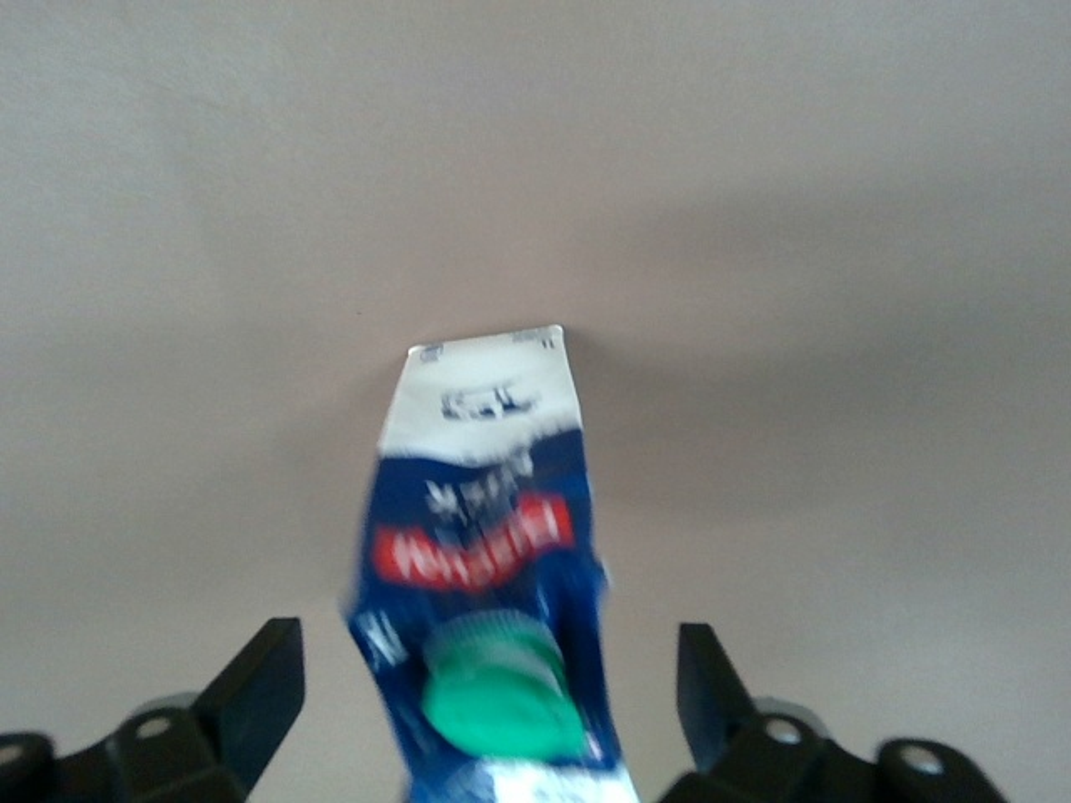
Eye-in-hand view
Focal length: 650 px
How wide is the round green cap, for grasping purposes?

about 0.032 metres

